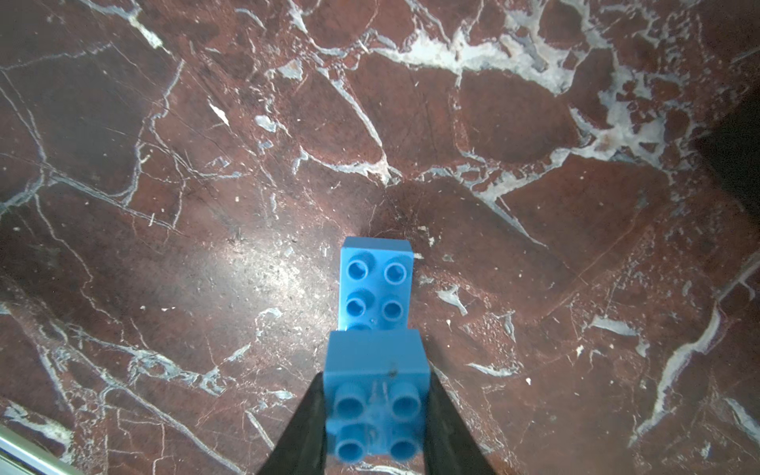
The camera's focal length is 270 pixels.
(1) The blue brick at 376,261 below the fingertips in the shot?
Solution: no
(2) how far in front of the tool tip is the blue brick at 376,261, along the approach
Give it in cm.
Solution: 3.5 cm
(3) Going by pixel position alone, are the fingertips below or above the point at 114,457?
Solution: above
